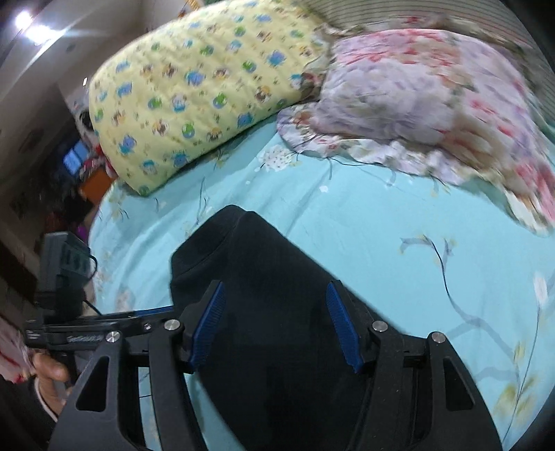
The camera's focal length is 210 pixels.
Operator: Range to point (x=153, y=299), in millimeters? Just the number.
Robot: 245
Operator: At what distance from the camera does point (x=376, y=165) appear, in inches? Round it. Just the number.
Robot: 10
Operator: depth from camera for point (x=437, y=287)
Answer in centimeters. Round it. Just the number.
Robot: 14
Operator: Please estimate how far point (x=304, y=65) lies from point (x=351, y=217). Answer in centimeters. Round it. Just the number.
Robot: 31
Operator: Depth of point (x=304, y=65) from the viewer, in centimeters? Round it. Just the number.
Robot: 31
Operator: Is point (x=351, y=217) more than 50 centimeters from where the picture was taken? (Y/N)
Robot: N
